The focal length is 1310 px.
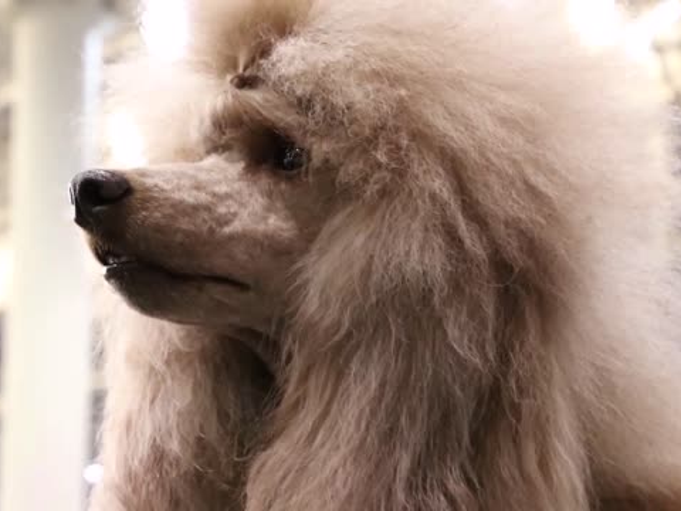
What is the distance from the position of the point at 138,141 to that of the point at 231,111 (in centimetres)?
12

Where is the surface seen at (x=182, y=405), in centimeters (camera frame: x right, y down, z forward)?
(-10, 9, 81)

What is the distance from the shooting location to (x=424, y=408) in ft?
2.33

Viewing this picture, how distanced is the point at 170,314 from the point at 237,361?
94mm

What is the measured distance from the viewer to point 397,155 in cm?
74

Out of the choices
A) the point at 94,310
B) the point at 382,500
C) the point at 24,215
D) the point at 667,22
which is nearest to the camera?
the point at 382,500

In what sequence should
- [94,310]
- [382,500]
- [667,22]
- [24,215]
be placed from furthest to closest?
[24,215] > [667,22] > [94,310] > [382,500]

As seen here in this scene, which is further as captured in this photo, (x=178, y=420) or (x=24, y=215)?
(x=24, y=215)

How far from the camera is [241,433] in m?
0.81

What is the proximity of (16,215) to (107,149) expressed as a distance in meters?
0.88

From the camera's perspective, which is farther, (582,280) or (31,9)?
(31,9)

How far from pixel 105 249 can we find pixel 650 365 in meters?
0.33

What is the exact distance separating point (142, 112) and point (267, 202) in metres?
0.15

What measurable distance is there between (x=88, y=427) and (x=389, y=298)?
3.79 feet

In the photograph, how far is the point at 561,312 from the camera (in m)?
0.73

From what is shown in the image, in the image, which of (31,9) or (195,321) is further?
(31,9)

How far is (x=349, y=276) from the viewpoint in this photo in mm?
729

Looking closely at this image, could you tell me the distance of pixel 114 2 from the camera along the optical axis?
184cm

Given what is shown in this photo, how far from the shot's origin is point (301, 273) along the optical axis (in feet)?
2.48

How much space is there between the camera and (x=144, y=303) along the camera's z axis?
74 cm

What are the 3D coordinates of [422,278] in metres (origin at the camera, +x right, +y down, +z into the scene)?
(0.04, 0.01, 0.72)

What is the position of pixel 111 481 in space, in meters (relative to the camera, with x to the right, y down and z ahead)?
(-0.15, 0.14, 0.83)

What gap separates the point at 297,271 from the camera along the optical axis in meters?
0.76
